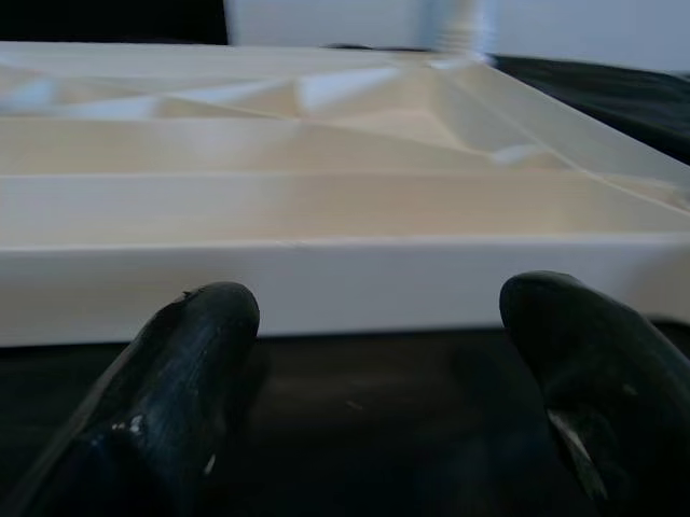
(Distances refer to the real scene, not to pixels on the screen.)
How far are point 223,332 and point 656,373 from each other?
0.068 meters

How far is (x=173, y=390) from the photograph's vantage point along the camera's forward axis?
6.2 centimetres

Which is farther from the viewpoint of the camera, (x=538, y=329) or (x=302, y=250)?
(x=302, y=250)

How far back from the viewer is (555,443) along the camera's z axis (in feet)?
0.255

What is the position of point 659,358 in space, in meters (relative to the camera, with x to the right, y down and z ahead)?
(0.045, 0.015, 0.061)

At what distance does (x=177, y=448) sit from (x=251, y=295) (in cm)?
4.3

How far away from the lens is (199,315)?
0.248 feet

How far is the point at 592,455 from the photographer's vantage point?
2.62 inches

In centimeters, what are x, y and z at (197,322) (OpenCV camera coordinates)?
(-2.5, 1.2, 7.4)

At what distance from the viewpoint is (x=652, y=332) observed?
0.218 feet

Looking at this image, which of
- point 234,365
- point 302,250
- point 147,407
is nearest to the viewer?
point 147,407

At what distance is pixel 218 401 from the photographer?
0.072m

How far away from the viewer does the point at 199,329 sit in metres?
0.073

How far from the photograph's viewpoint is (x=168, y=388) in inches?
2.44

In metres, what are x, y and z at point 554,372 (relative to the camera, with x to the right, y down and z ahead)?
(0.038, 0.021, 0.077)

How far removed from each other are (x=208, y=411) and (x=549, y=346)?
0.202ft

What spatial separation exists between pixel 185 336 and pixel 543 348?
6.6cm

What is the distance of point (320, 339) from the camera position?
12.6cm

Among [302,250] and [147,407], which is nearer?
[147,407]

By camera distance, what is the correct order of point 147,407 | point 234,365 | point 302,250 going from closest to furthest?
point 147,407
point 234,365
point 302,250

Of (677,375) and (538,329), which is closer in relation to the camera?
(677,375)

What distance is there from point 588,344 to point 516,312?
0.078 feet
